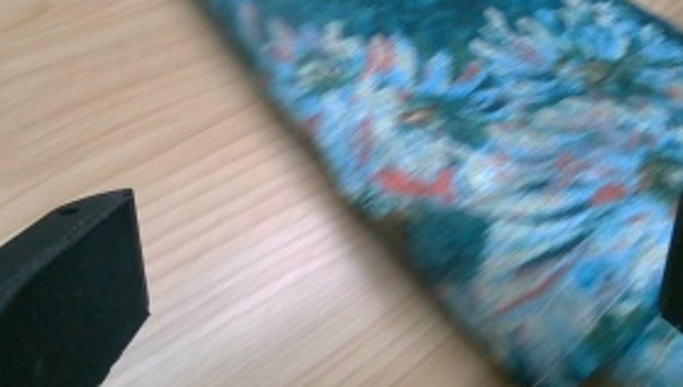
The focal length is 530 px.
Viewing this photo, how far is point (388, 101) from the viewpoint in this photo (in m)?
0.19

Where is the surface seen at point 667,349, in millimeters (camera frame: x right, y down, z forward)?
(86, 41, 140)

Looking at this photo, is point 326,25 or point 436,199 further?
point 326,25

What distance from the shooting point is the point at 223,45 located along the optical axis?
22.8 cm

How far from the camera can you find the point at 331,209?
182 millimetres

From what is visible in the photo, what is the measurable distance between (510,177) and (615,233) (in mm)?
34

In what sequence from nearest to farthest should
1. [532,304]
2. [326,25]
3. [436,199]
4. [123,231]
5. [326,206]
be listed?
1. [123,231]
2. [532,304]
3. [436,199]
4. [326,206]
5. [326,25]

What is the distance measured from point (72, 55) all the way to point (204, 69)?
0.173 ft

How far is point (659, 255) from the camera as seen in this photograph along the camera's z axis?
0.14 metres

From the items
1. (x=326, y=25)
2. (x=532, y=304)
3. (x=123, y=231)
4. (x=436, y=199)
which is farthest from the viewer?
(x=326, y=25)

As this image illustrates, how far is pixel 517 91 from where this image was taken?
0.701 feet

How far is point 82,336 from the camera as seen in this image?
71mm

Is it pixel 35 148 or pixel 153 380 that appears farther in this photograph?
pixel 35 148

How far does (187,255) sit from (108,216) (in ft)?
0.29

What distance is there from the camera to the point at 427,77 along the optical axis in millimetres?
211

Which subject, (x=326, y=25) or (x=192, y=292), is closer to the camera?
(x=192, y=292)

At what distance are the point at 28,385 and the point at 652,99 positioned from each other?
224 mm

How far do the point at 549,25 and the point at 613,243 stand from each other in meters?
0.14

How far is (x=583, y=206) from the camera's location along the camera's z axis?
0.15 metres

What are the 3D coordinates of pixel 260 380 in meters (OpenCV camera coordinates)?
(-0.022, 0.050, 0.145)

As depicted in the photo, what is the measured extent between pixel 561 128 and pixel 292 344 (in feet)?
0.39

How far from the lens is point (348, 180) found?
17.4 centimetres

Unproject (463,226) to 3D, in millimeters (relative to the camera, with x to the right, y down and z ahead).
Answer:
(35, 9, 152)
